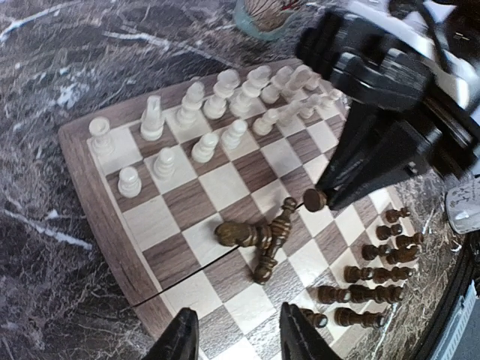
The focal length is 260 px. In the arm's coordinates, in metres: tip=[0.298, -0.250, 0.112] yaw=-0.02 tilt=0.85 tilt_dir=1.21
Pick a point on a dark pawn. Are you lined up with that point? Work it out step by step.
Dark pawn: at (384, 232)
Where the gripper would land if it went straight down: (198, 300)
Gap right in the image ~ 0.184 m
Gap up in the image ~ 0.049 m
Image right, in the arm's axes = (cos(yaw), sin(yaw)) = (cos(-0.02), sin(-0.02)) = (1.000, -0.020)
Image up, in the arm's axes = (-sin(yaw), cos(yaw)) = (0.020, 1.000)
Move = gap right * image right + gap up * image up = 0.184 * (1.000, -0.020) + 0.049 * (0.020, 1.000) = (0.185, 0.045) m
Target = tip + move = (0.298, -0.250) + (0.185, 0.045) = (0.483, -0.205) m
Length of the move = sqrt(0.185**2 + 0.045**2) = 0.190 m
Lined up (within 0.02 m)? 0.190 >= 0.02, so no
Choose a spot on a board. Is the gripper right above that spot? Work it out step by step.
Board: at (169, 264)
Where the gripper would land if it went straight down: (198, 300)
Gap right in the image ~ -0.020 m
Gap up in the image ~ 0.025 m
Image right, in the arm's axes = (cos(yaw), sin(yaw)) = (cos(-0.02), sin(-0.02)) = (1.000, -0.020)
Image up, in the arm's axes = (-sin(yaw), cos(yaw)) = (0.020, 1.000)
Move = gap right * image right + gap up * image up = -0.020 * (1.000, -0.020) + 0.025 * (0.020, 1.000) = (-0.019, 0.025) m
Target = tip + move = (0.298, -0.250) + (-0.019, 0.025) = (0.279, -0.225) m
Length of the move = sqrt((-0.019)**2 + 0.025**2) = 0.031 m
Lined up (within 0.02 m)? 0.031 >= 0.02, so no
